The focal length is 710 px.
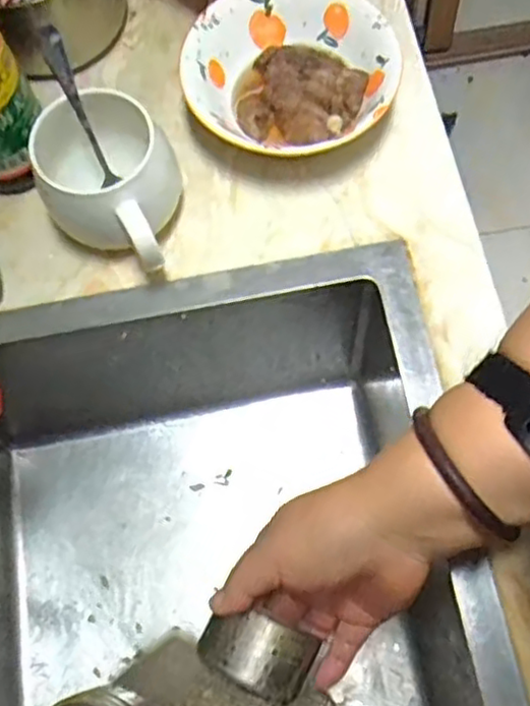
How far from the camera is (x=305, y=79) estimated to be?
1.691 ft

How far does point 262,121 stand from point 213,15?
0.262 feet

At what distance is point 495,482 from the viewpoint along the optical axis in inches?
12.34

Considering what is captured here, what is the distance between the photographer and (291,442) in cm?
65.4

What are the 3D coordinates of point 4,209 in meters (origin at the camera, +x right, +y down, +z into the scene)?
(-0.187, -0.103, 0.522)

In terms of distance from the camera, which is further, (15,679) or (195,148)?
(15,679)

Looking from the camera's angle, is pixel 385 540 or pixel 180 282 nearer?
pixel 385 540

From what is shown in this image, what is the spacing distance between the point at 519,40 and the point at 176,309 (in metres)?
1.236

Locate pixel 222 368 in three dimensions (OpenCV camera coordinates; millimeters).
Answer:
(-35, 13, 595)

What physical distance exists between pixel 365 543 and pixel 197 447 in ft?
1.112

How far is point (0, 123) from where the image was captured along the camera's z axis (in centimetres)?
46.6

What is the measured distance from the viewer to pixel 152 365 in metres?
0.570

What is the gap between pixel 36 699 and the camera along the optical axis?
58.8 cm

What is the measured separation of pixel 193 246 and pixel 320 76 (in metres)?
0.156

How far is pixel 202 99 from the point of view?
494 millimetres

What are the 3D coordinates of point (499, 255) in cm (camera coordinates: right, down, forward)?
(42.8, -17.7, 127.3)

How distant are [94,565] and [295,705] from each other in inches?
11.82

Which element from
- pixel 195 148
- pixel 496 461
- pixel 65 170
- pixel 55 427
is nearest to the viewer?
pixel 496 461

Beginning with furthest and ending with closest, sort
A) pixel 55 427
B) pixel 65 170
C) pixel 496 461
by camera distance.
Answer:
pixel 55 427, pixel 65 170, pixel 496 461

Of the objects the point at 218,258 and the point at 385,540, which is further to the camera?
the point at 218,258

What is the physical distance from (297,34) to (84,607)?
1.642ft

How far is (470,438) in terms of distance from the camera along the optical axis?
32.2cm

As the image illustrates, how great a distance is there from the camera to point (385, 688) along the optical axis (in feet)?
1.908
